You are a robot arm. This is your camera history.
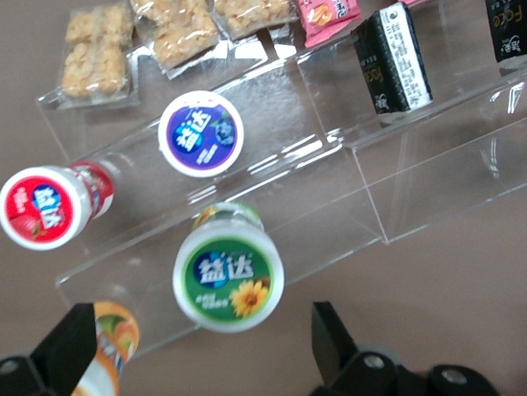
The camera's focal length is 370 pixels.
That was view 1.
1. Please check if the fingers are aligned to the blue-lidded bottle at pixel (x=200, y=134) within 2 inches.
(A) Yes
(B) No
(B)
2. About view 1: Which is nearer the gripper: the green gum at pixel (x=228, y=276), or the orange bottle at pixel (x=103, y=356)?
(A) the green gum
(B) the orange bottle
(A)
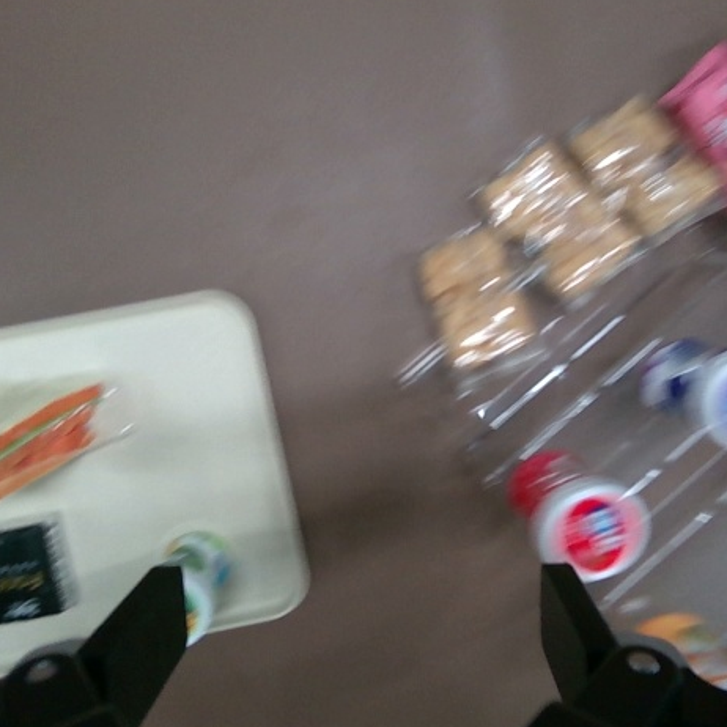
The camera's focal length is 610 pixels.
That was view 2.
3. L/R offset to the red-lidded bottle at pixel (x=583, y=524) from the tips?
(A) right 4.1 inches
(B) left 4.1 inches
(A)
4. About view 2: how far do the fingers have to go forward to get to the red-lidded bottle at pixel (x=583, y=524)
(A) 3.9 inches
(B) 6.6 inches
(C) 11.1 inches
(B)
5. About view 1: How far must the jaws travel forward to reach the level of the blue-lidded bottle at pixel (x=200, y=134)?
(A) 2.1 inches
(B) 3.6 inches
(B)
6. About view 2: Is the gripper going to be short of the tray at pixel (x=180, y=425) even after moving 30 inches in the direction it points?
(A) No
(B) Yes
(A)
